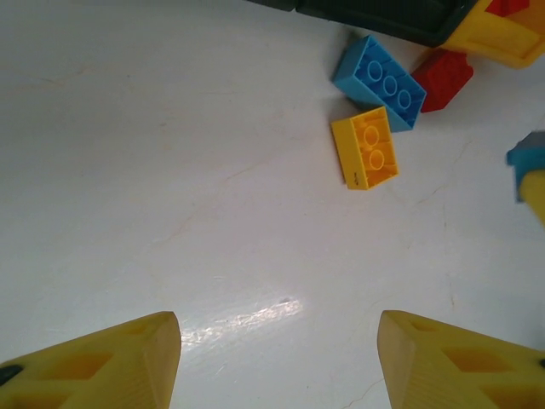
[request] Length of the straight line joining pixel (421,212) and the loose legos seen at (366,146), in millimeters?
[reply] The distance is about 98 mm.
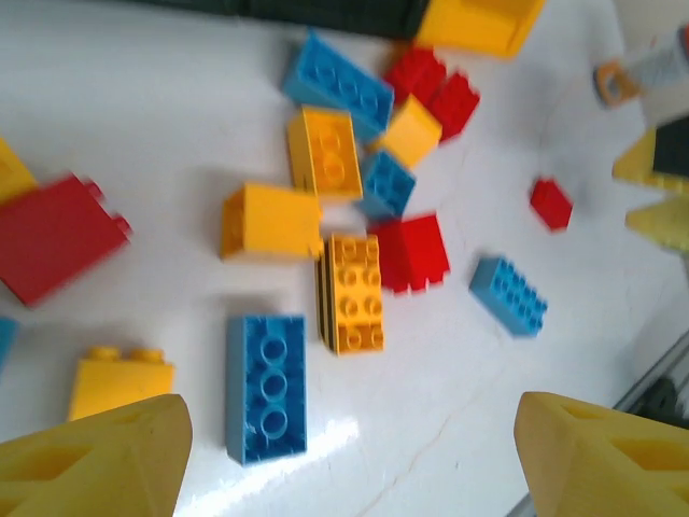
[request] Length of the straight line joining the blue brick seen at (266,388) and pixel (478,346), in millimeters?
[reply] The distance is about 176 mm.
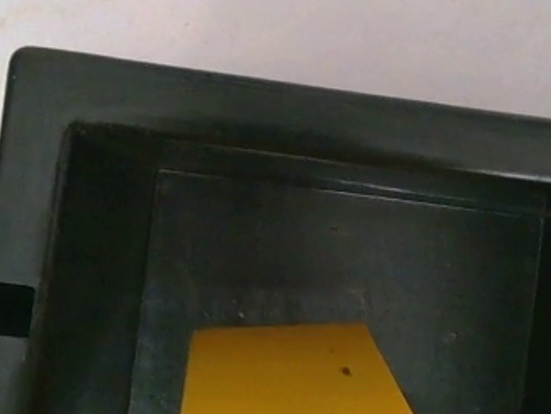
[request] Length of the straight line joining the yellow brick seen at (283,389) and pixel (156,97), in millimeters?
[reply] The distance is about 43 mm.
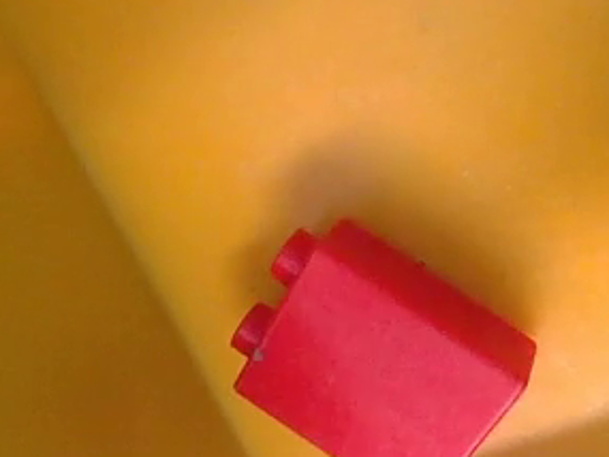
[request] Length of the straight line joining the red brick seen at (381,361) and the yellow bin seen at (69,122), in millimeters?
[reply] The distance is about 73 mm.
